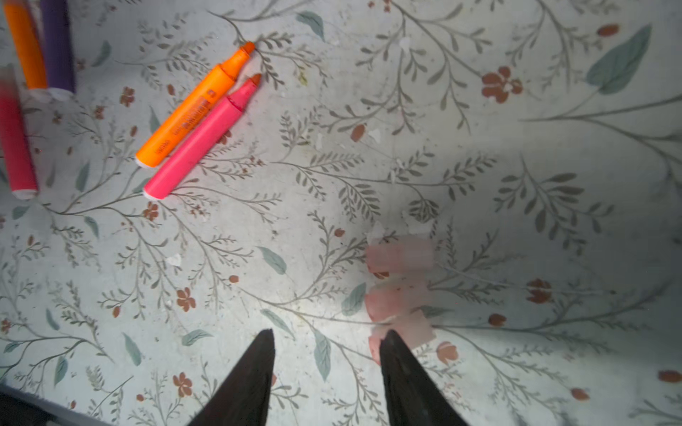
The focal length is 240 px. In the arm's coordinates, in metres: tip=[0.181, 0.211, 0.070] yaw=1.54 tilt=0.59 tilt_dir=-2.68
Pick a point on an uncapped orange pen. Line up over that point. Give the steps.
Uncapped orange pen: pixel (192, 110)
Going straight down, the gripper lands at: (354, 297)
Gap right in the picture ≈ -0.114 m
Gap up in the picture ≈ 0.122 m
Picture right, in the arm's axes = (cos(yaw), sin(yaw)) = (cos(1.54), sin(1.54)) = (0.031, 1.000)
Picture up, in the arm's axes = (-sin(yaw), cos(yaw)) = (-1.000, 0.031)
Move = gap right × picture right + gap up × picture up = -0.114 × (0.031, 1.000) + 0.122 × (-1.000, 0.031) = (-0.126, -0.110) m
New position = tip + move = (0.181, 0.211) + (-0.126, -0.110) = (0.055, 0.101) m
Length of the move = √((-0.126)² + (-0.110)²) = 0.167 m
Already lined up (within 0.02 m)? 0.167 ≥ 0.02, so no
